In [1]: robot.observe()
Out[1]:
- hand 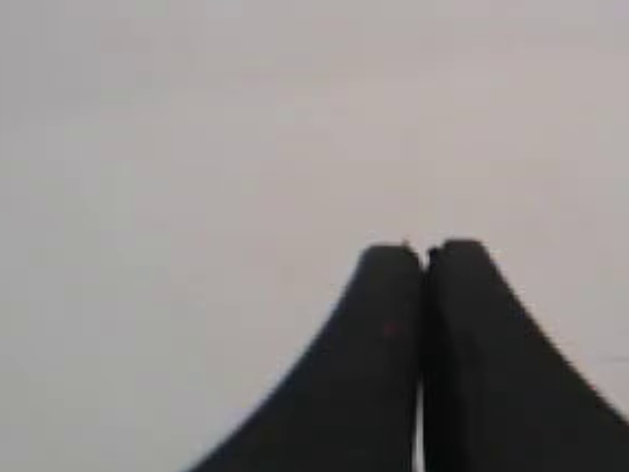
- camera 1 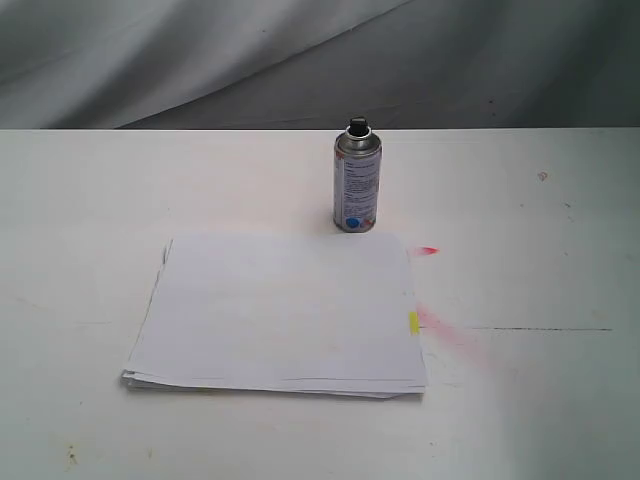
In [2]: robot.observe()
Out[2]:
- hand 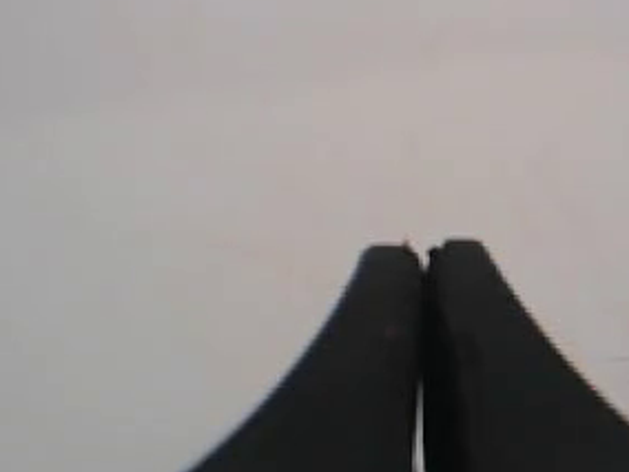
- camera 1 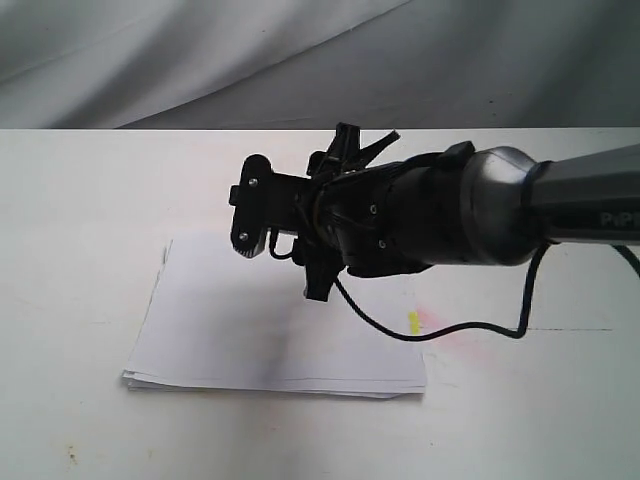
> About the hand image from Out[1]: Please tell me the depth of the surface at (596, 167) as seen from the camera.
39.6cm
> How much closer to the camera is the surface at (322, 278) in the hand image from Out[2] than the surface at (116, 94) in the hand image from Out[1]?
10.5cm
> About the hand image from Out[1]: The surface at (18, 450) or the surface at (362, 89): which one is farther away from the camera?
The surface at (362, 89)
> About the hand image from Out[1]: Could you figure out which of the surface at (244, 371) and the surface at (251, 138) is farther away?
The surface at (251, 138)
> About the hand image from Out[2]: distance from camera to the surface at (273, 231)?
39.8cm
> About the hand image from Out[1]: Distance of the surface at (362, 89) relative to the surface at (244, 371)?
15.1cm
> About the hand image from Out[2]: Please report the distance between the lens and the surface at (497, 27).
47.3cm
